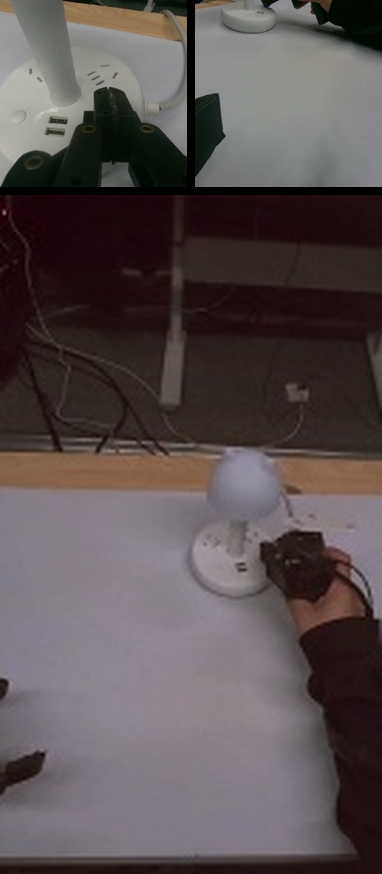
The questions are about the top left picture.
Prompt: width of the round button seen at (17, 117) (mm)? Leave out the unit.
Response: 12

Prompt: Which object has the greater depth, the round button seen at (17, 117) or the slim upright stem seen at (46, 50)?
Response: round button

